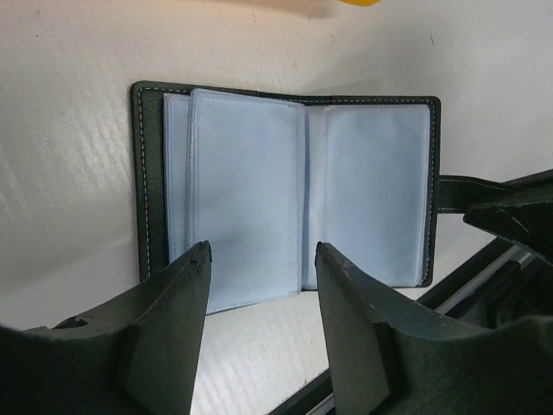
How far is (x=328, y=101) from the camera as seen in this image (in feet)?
0.642

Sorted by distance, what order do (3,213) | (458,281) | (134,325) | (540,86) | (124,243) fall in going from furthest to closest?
(540,86), (458,281), (124,243), (3,213), (134,325)

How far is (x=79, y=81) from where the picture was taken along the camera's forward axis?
13.8 cm

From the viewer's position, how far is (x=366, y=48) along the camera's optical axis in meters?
0.218

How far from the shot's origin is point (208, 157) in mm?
162

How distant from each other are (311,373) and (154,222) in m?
0.135

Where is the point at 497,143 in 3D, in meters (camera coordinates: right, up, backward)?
(0.178, 0.052, -0.309)

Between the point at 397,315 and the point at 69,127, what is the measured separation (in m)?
0.129

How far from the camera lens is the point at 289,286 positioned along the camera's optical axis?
0.625ft

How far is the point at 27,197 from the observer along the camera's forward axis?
0.436ft

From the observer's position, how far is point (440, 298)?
0.294 meters

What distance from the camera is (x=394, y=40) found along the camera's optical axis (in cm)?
23.0

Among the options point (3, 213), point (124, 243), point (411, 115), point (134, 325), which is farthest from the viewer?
point (411, 115)

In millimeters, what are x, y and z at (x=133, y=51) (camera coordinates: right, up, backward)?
(-57, 62, -148)

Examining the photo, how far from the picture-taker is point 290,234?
7.51 inches

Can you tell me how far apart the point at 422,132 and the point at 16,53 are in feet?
0.588

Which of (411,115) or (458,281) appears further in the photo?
(458,281)

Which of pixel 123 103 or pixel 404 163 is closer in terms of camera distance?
pixel 123 103

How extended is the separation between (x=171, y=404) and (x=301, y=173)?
0.414ft

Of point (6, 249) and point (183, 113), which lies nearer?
point (6, 249)

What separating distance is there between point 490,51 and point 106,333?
0.329 m

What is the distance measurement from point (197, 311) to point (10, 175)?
0.082m

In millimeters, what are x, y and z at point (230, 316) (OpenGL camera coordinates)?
(-23, -54, -187)
